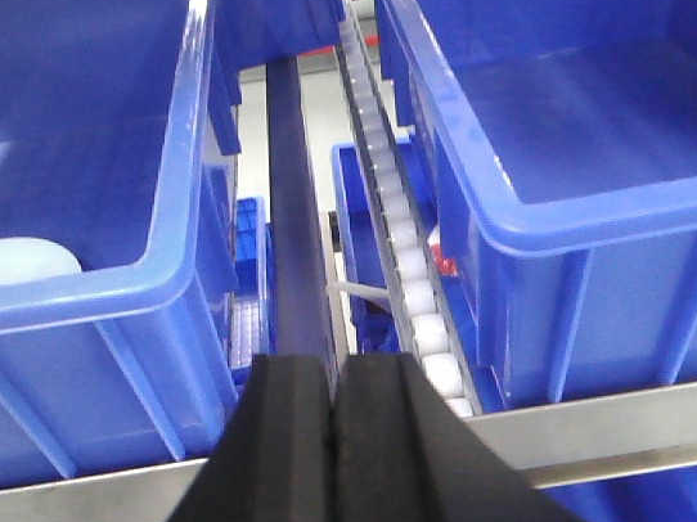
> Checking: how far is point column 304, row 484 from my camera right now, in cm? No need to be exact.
8 centimetres
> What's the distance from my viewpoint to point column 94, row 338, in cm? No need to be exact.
29 centimetres
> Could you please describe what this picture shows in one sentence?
A wrist or gripper camera looks down past dark gripper fingers at blue plastic bins on a metal rack, with a track of white rollers running between them and more blue bins below.
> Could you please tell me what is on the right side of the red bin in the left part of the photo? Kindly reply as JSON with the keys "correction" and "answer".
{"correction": "The bin in the left part of the photo is blue, not red.", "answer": "A gap with a dark strip and a track of white rollers is to its right."}
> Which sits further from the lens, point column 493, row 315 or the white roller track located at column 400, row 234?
the white roller track located at column 400, row 234
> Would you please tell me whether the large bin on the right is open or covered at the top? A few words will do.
Open at the top.
